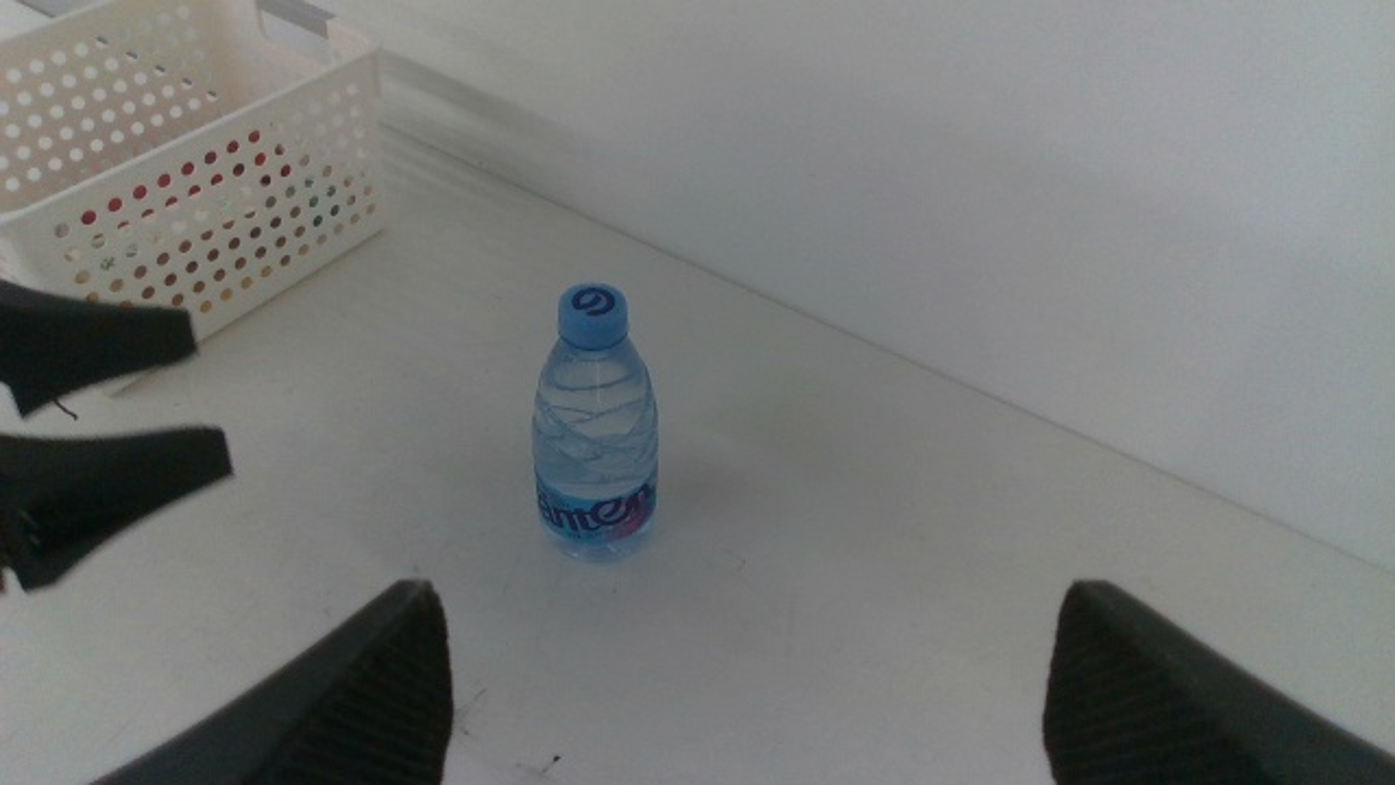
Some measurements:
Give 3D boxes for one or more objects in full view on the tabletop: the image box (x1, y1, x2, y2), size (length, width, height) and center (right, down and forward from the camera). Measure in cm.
1. clear plastic water bottle: [532, 283, 658, 560], [6.0, 4.0, 16.4], [-5.0, 2.8, 49.1] cm

